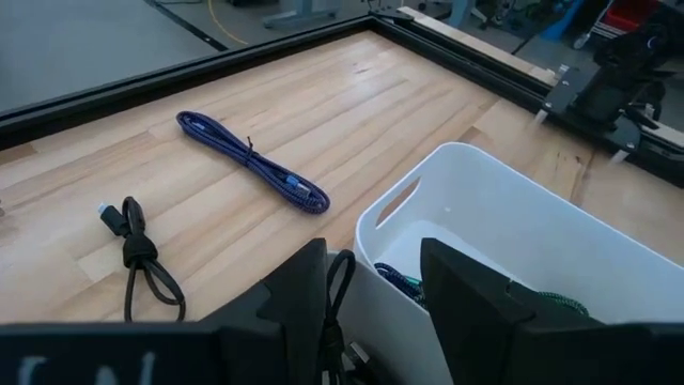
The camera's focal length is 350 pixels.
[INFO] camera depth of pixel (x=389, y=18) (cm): 58.5
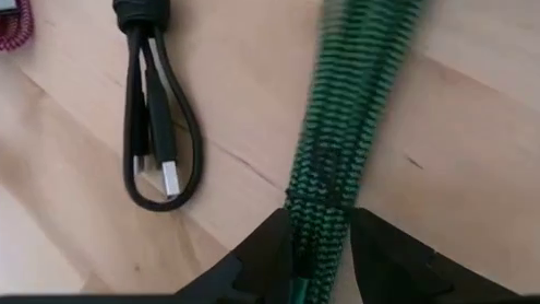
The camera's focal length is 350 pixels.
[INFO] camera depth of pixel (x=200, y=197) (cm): 12.6
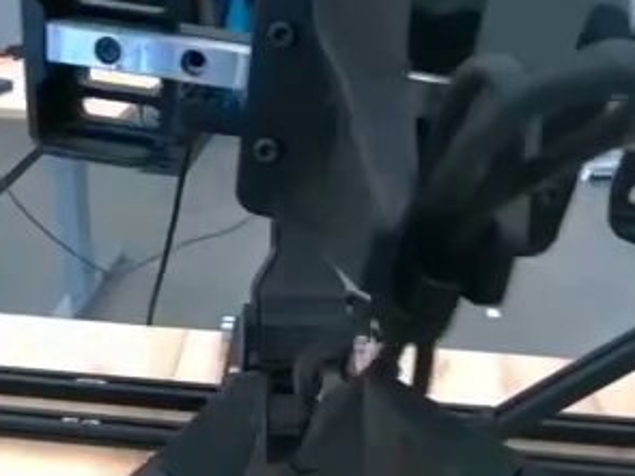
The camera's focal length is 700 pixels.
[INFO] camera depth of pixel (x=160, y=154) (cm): 17.7
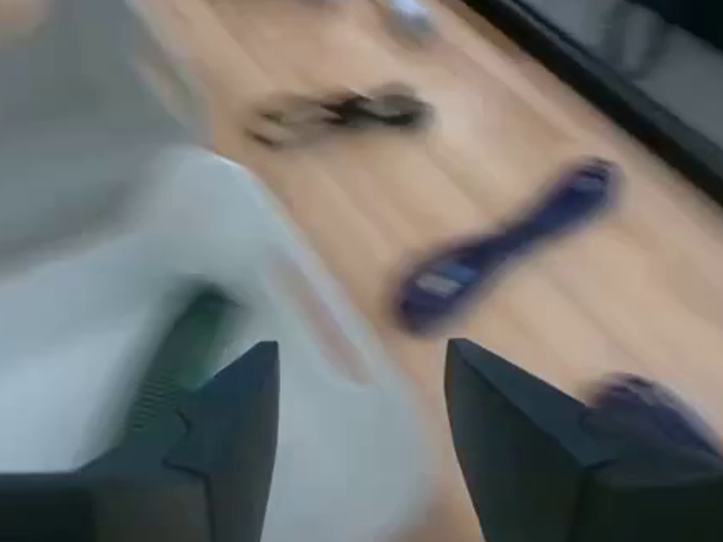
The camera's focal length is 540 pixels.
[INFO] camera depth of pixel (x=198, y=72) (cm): 33.4
